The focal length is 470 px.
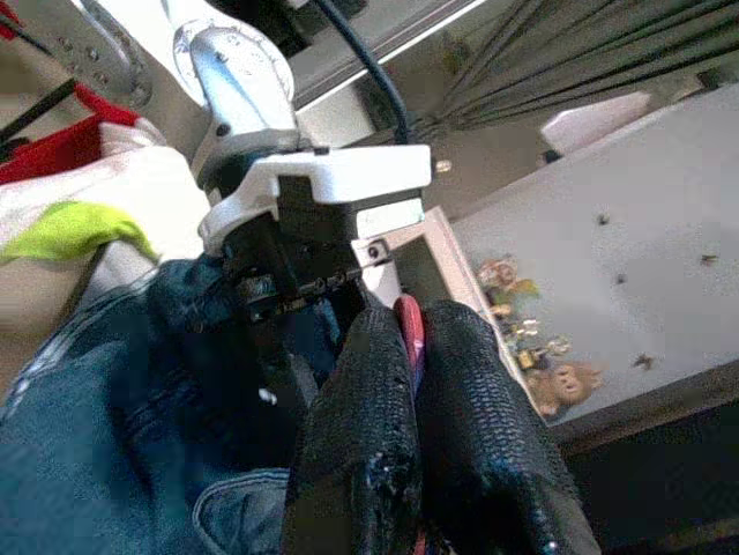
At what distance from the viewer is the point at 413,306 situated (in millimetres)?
86

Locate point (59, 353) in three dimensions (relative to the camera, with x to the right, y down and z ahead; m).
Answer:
(-0.164, 0.043, 0.244)

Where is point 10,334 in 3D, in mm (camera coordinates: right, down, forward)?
(-208, 36, 268)

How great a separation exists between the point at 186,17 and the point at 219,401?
0.196 metres

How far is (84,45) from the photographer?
22.4 centimetres

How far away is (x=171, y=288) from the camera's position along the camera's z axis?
284mm

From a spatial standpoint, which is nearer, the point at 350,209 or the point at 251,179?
the point at 350,209

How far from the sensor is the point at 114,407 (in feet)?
0.752

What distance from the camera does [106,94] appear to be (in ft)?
0.789

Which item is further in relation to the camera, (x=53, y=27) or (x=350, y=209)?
(x=53, y=27)

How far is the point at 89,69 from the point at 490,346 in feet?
0.834

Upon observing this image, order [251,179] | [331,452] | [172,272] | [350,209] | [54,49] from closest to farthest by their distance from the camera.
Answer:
[331,452] → [350,209] → [251,179] → [54,49] → [172,272]

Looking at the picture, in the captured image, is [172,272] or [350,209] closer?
[350,209]

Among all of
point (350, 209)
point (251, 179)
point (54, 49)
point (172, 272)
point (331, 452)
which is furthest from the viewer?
point (172, 272)

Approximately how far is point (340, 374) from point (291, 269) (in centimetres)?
13.8

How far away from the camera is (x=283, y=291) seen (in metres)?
0.207

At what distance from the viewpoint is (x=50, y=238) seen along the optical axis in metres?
0.346

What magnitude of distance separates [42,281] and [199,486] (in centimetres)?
19.2

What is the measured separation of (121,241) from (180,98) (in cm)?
19.8

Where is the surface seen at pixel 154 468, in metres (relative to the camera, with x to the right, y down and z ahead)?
(-0.105, 0.096, 0.226)

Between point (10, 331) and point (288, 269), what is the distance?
0.189m

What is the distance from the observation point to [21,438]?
0.654 ft

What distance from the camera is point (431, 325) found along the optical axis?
82 millimetres
